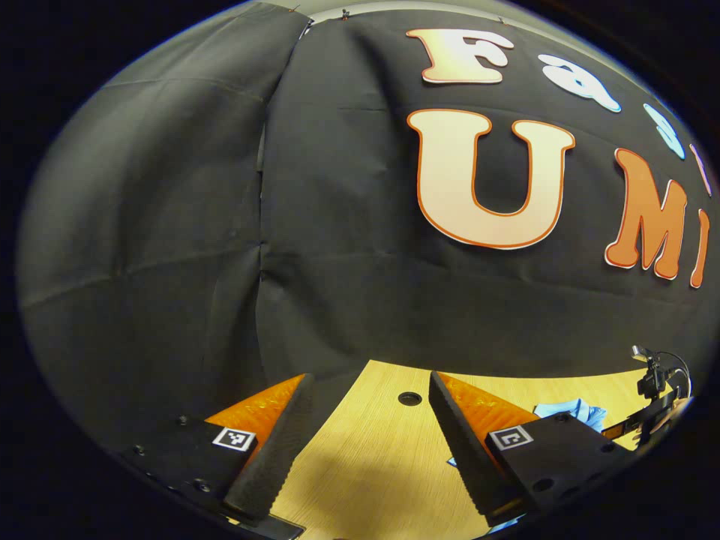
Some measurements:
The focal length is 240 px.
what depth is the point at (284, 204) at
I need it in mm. 459 mm
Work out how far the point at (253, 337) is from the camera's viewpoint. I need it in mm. 485 mm
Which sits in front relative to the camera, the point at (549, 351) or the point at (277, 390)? the point at (277, 390)
